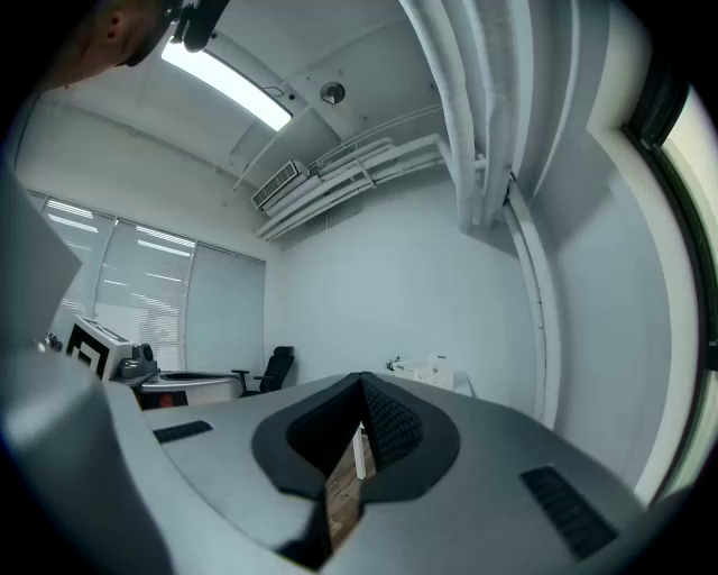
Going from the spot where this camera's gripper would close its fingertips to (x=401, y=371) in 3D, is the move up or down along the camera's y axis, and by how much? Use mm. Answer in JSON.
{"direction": "down", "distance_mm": 466}

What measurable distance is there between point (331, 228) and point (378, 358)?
1816 mm

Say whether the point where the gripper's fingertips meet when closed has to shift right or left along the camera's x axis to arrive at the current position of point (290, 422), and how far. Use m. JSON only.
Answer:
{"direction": "left", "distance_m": 0.019}

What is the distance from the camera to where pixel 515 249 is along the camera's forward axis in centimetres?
116.2

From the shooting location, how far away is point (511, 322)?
110.4 cm

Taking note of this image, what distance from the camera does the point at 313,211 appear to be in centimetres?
211.3

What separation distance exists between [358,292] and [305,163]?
6.697ft

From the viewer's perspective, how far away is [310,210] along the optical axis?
6.825ft

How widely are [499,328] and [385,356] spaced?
1.074m

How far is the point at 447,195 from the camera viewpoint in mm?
1555

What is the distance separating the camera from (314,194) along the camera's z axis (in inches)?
72.80

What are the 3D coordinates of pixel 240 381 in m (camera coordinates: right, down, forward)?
(-0.132, 0.104, 0.152)

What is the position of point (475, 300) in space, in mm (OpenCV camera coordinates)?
(991, 108, 1292)

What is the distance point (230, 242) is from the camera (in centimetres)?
211.7

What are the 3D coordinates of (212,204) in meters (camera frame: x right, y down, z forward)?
(-2.156, -1.216, 1.874)

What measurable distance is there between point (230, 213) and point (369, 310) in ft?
8.320

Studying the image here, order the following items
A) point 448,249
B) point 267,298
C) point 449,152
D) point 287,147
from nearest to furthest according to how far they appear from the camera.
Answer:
point 449,152
point 448,249
point 287,147
point 267,298

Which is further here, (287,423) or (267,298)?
(267,298)

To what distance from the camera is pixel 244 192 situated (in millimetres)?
2318

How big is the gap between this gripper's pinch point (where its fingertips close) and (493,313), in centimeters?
157.3

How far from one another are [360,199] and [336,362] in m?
2.123

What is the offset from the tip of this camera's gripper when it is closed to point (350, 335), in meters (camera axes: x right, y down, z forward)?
(-0.096, 0.481, 1.758)

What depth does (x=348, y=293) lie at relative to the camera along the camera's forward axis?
1.978 meters

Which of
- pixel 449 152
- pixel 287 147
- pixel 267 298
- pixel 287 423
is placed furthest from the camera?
pixel 267 298

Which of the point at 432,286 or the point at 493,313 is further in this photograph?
the point at 432,286

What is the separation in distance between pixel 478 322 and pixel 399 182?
179.6 cm

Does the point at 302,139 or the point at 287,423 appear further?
the point at 302,139
